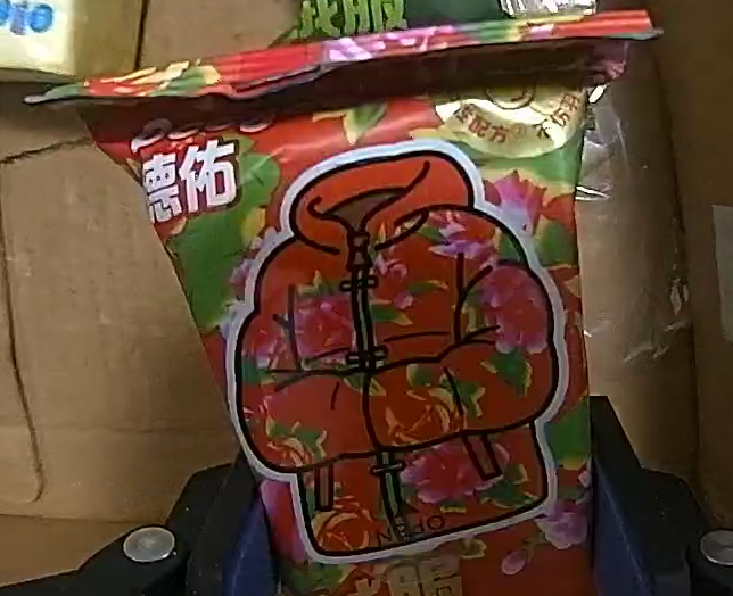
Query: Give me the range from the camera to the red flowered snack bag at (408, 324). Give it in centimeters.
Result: Approx. 9 cm
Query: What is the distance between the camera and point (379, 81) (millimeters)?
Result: Approx. 83 mm
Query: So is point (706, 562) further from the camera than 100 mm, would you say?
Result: No
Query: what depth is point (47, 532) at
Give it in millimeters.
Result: Approx. 199 mm
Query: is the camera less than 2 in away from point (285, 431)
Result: No
